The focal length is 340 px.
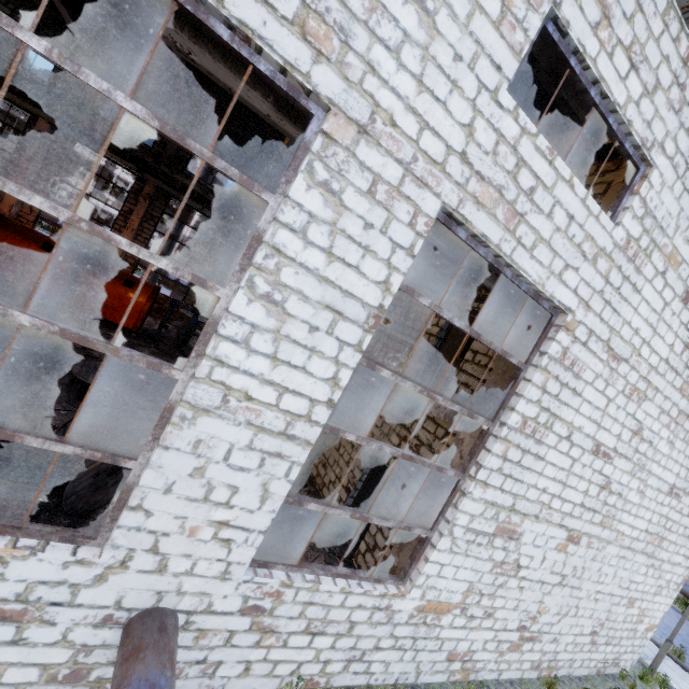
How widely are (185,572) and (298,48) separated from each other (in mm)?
5562

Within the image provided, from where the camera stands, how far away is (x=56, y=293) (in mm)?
13938

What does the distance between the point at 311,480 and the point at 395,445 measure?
11.5 ft

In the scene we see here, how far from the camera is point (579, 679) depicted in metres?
8.81

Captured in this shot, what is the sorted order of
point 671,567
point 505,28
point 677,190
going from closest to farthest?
point 505,28
point 677,190
point 671,567

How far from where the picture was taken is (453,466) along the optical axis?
20.9ft

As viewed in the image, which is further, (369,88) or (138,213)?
(138,213)

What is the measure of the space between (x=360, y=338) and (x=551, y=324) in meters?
3.41

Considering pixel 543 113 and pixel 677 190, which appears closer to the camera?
pixel 677 190

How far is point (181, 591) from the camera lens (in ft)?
13.2

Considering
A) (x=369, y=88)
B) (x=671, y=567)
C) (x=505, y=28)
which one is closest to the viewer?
(x=369, y=88)

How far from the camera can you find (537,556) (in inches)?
266

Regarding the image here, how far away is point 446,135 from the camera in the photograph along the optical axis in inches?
151

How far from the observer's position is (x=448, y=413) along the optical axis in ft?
21.7

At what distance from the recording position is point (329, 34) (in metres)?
3.17

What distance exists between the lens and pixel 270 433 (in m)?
3.95

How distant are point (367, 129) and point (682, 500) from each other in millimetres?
11429

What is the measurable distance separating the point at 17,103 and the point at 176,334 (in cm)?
1177

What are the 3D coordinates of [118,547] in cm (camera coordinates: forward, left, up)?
(363, 238, -214)

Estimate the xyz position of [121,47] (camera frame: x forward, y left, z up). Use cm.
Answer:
(1416, 918, 1219)

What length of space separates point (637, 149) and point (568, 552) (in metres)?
7.53

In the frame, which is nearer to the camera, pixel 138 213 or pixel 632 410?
pixel 632 410

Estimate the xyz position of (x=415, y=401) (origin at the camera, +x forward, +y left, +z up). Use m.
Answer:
(6.52, -1.33, -1.07)
